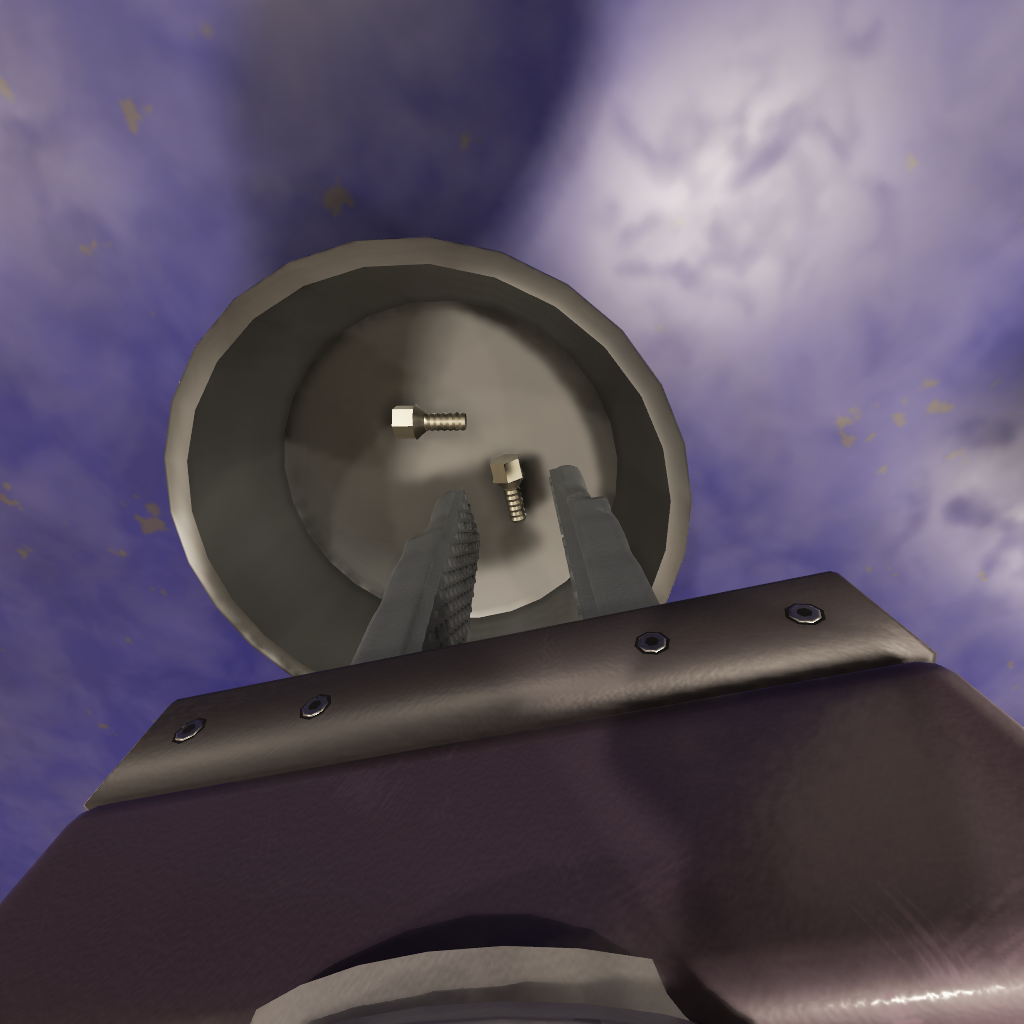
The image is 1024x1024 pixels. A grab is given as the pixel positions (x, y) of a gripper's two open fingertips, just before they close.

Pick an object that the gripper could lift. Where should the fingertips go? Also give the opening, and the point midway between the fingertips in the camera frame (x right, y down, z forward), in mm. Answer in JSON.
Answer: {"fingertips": [[431, 376], [438, 454]], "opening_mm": 35, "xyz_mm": [-34, -42, 210]}

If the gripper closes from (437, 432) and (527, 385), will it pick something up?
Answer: No

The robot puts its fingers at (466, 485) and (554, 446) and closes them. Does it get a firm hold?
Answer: Yes

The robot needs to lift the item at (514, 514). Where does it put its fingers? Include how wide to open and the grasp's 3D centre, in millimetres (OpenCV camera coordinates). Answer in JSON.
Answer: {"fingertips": [[479, 492], [550, 471]], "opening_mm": 35, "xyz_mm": [1, -14, 221]}

